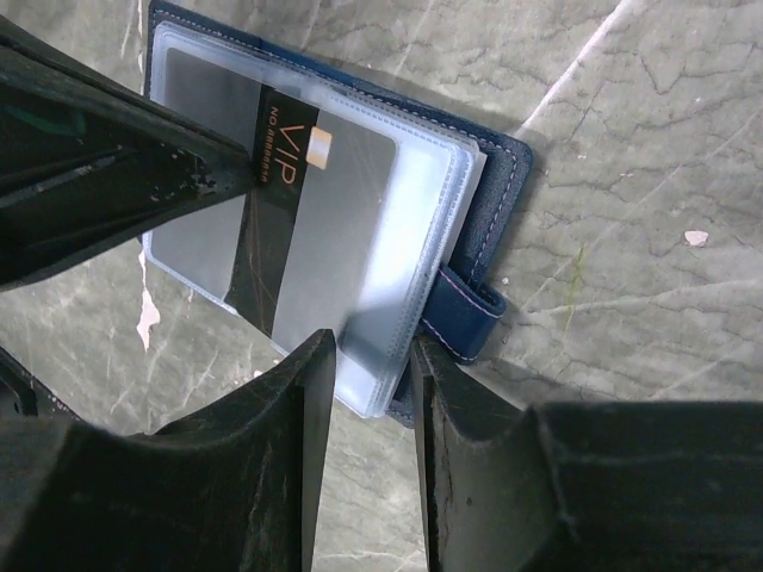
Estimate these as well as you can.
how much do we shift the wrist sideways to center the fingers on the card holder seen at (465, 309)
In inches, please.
0.9 inches to the right
